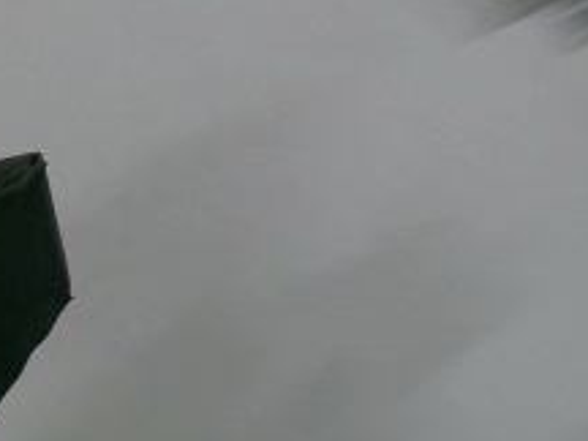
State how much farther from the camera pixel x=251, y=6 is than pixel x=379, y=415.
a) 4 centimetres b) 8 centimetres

b)

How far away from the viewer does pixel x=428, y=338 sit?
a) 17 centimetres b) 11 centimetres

a)

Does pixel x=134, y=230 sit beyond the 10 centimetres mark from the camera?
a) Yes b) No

a)

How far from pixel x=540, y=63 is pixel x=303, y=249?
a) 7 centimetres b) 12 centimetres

b)

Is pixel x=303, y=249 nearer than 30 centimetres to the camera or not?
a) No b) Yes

b)

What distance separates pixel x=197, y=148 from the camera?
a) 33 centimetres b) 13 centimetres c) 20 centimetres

c)

